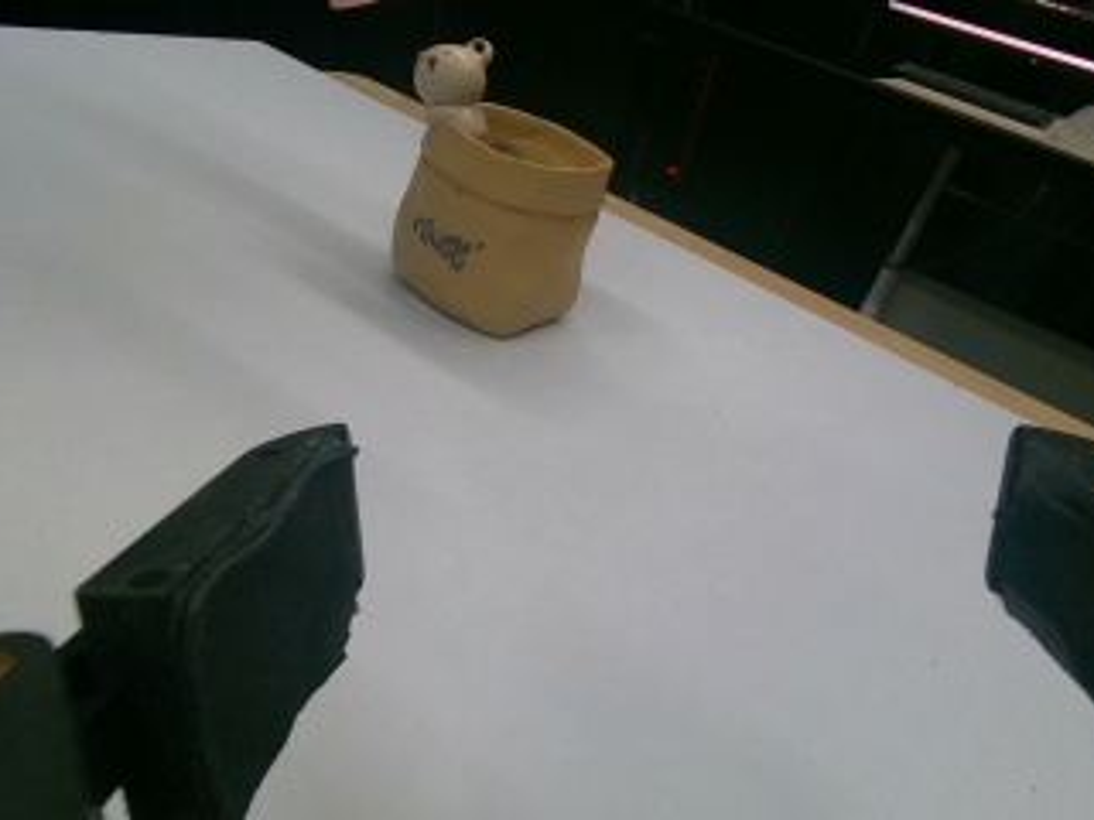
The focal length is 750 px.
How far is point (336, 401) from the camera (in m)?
0.25
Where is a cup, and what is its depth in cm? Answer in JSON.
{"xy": [494, 230], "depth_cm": 29.1}
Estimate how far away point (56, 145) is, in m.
0.35
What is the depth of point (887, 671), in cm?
21.7
